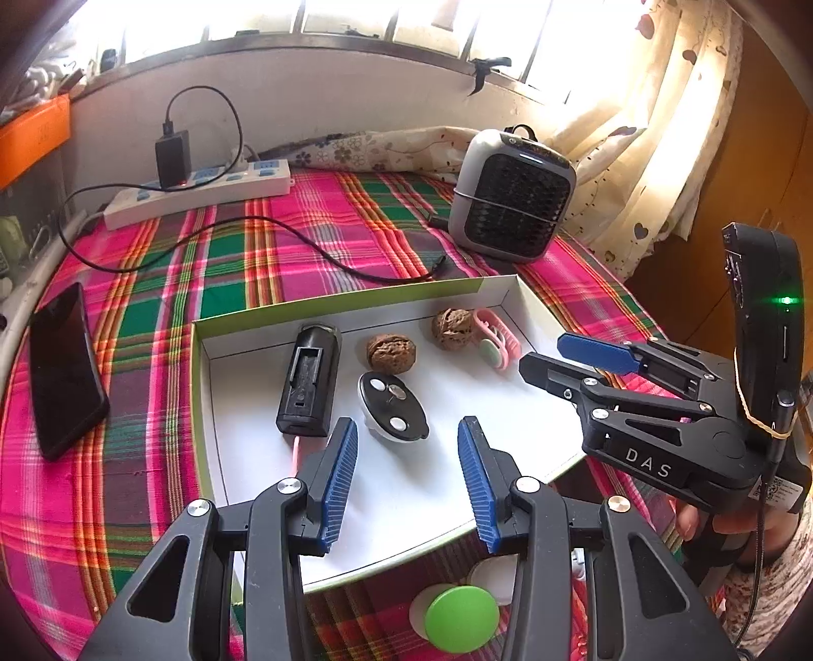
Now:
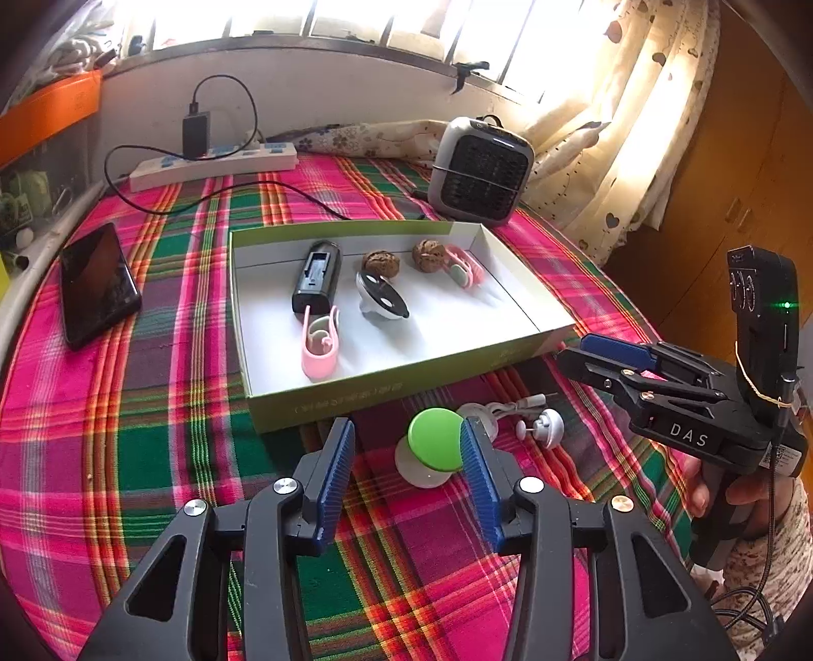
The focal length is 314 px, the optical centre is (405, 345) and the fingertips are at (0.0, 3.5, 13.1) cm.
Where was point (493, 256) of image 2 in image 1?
[531, 319]
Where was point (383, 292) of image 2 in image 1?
[394, 406]
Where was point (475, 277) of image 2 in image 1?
[510, 354]
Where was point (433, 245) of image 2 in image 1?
[459, 319]
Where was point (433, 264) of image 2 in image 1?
[458, 344]
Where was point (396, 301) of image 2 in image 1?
[410, 416]
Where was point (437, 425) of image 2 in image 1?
[459, 610]
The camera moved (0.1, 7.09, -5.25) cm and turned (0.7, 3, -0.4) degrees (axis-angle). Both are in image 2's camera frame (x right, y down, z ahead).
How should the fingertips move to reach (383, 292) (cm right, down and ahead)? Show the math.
Same point in image 1: (394, 406)
Lens distortion: small
Corrected for the turn = (394, 406) rotated by (-0.7, -3, 0.4) degrees = (377, 410)
Parallax in y = 410 - 292 = 118 px
Pixels from centre = 410 - 345 = 65 px
Depth = (focal length × move down - pixels from centre × move ahead) / parallax = (314 × 7.09 - 65 × (-5.25)) / 118 = (2226.26 - (-341.25)) / 118 = 2567.51 / 118 = 21.8 cm
Right of the camera = (x - centre x) × depth / focal length = (383 - 405) × 21.8 / 314 = -1.5 cm
Down from the camera = (y - centre y) × depth / focal length = (292 - 345) × 21.8 / 314 = -3.7 cm
Offset = (right, down, depth) - fingertips = (-1.5, -3.7, 21.8) - (0.0, 3.5, 13.1) = (-1.5, -7.2, 8.7) cm
Between the fingers? no
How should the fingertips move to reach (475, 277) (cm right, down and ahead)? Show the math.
Same point in image 1: (510, 354)
Lens distortion: small
Corrected for the turn = (510, 354) rotated by (-0.7, -3, 0.4) degrees = (492, 358)
Parallax in y = 358 - 277 = 81 px
Pixels from centre = 358 - 345 = 13 px
Depth = (focal length × move down - pixels from centre × move ahead) / parallax = (314 × 7.09 - 13 × (-5.25)) / 81 = (2226.26 - (-68.25)) / 81 = 2294.51 / 81 = 28.3 cm
Right of the camera ≈ 6.6 cm
Down from the camera ≈ -6.4 cm
Offset = (right, down, depth) - fingertips = (6.6, -6.4, 28.3) - (0.0, 3.5, 13.1) = (6.6, -9.9, 15.2) cm
Between the fingers? no
